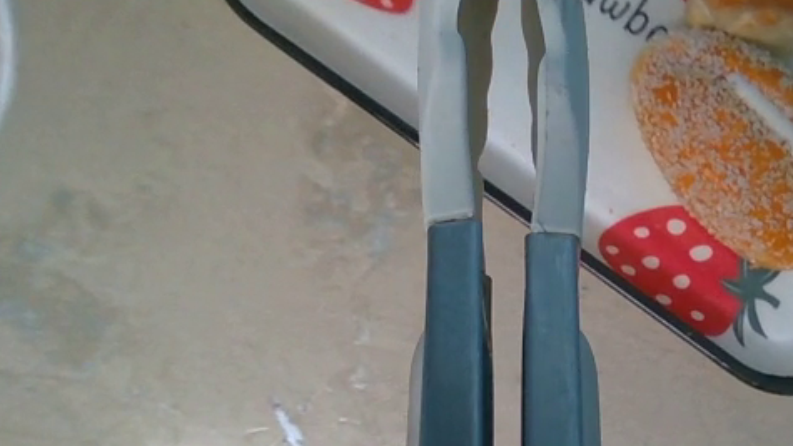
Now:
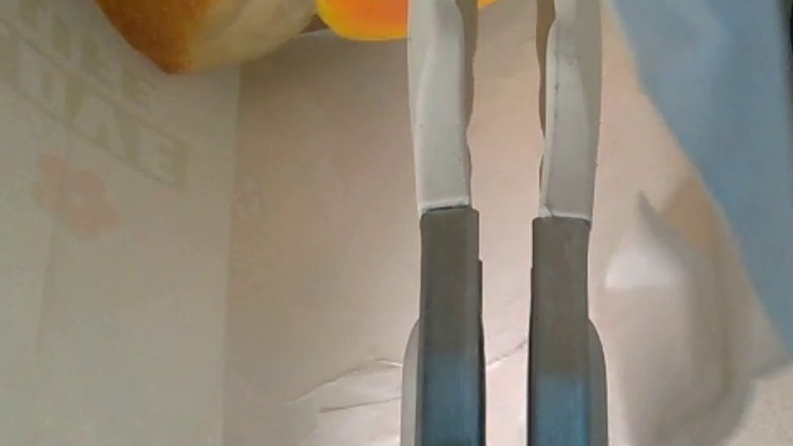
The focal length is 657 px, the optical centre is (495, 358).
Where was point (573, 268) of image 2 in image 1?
moved
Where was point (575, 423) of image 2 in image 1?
moved
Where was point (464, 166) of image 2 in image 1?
moved
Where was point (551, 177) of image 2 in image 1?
moved
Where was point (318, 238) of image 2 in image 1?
out of view
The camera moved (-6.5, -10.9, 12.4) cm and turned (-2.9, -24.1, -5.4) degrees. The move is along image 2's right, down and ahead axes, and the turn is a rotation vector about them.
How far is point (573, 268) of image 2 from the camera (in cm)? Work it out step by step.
In image 1: it moved, so can't triangulate
Estimated depth ~ 8.0 cm
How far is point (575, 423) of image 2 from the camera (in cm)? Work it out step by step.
In image 1: it moved, so can't triangulate
Estimated depth ~ 7.6 cm
